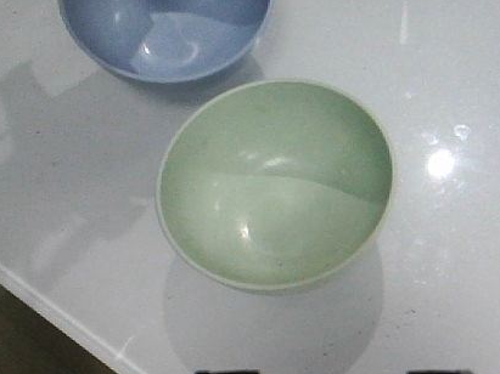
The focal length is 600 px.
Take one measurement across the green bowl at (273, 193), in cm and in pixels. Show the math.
Actual size ≈ 12.7 cm
Opposite edges: (158, 185), (391, 185)
Size in pixels = 391 − 158 = 233 px
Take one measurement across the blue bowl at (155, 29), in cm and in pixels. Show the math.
Actual size ≈ 13.2 cm
Opposite edges: (68, 30), (259, 30)
Size in pixels = 259 − 68 = 191 px
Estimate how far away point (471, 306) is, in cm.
35.4
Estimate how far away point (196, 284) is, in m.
0.37
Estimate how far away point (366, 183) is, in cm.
35.1
